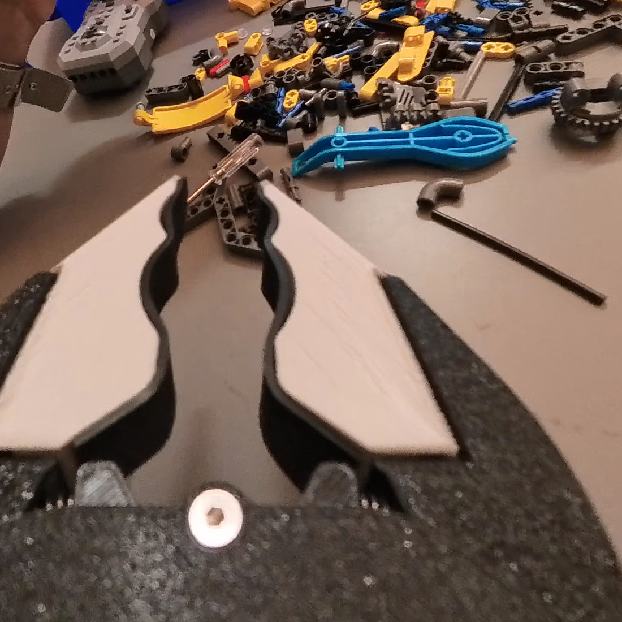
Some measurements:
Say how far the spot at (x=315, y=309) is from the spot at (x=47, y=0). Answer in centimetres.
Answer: 22.3 cm
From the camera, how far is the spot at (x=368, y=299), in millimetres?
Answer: 93 mm
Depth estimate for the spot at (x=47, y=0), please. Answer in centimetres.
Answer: 18.4 cm
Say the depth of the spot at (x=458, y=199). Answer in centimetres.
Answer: 20.8 cm
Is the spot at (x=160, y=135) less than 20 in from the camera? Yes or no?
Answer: yes
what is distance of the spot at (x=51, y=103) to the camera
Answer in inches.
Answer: 9.1 in
